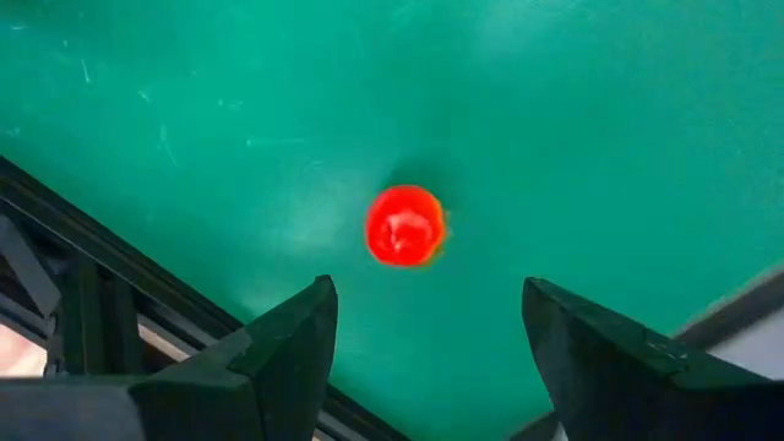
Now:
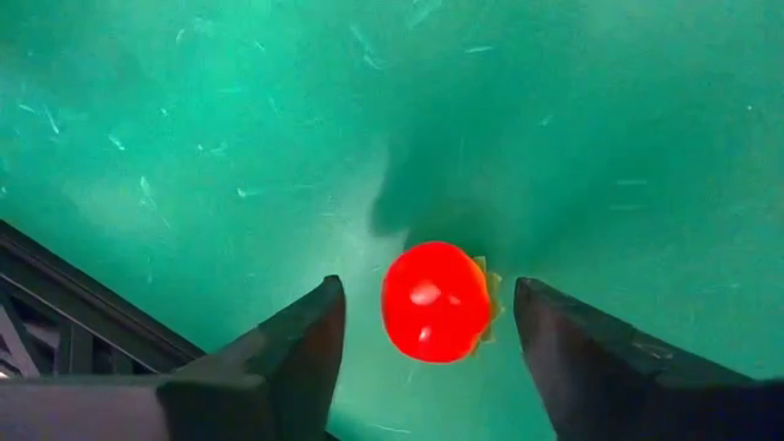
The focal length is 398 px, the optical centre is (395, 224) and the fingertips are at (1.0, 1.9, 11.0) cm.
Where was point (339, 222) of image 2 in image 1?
[327, 170]
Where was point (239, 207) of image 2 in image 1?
[243, 155]
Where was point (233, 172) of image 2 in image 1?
[244, 125]
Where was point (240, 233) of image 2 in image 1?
[242, 176]
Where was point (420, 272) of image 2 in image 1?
[395, 208]
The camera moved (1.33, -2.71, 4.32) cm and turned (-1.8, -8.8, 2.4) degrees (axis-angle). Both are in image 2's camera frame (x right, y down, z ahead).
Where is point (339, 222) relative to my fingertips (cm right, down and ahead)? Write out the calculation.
Same point in image 1: (327, 170)
Lens distortion: small
With the camera's turn undone = (327, 170) rotated by (1.8, 8.8, -2.4) degrees = (386, 160)
Disparity in y = 160 − 222 = -62 px
Pixels from centre = 160 − 224 = -64 px
Depth = (focal length × move down − pixels from centre × move ahead) / disparity = (398 × (-2.71) − (-64) × 4.32) / (-62) = (-1078.58 − (-276.48)) / (-62) = -802.1 / (-62) = 12.9 cm
Right of the camera = (x − centre x) × depth / focal length = (339 − 395) × 12.9 / 398 = -1.8 cm
Down from the camera = (y − centre y) × depth / focal length = (222 − 224) × 12.9 / 398 = -0.1 cm
From the fingertips = (right, down, depth) − fingertips = (-1.8, -0.1, 12.9) − (1.0, 1.9, 11.0) = (-2.8, -2.0, 1.9) cm
If I closed now, would that point be between the fingertips? no
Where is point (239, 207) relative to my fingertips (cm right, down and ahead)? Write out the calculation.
Same point in image 1: (243, 155)
Lens distortion: small
With the camera's turn undone = (243, 155) rotated by (1.8, 8.8, -2.4) degrees = (306, 150)
Disparity in x = 306 − 239 = 67 px
Pixels from centre = 306 − 395 = -89 px
Depth = (focal length × move right − pixels from centre × move ahead) / disparity = (398 × 1.33 − (-89) × 4.32) / 67 = (529.34 − (-384.48)) / 67 = 913.82 / 67 = 13.6 cm
Right of the camera = (x − centre x) × depth / focal length = (239 − 395) × 13.6 / 398 = -5.3 cm
Down from the camera = (y − centre y) × depth / focal length = (207 − 224) × 13.6 / 398 = -0.6 cm
From the fingertips = (right, down, depth) − fingertips = (-5.3, -0.6, 13.6) − (1.0, 1.9, 11.0) = (-6.3, -2.5, 2.6) cm
If I closed now, would that point be between the fingertips? no
